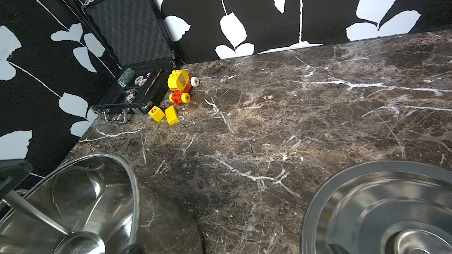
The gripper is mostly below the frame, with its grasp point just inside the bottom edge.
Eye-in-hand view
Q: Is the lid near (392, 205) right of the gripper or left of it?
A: I'm going with right.
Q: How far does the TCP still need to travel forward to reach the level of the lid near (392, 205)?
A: Still 13.0 centimeters.
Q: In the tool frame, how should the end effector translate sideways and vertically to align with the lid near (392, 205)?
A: The gripper should go 21.8 centimeters right and 9.1 centimeters down.
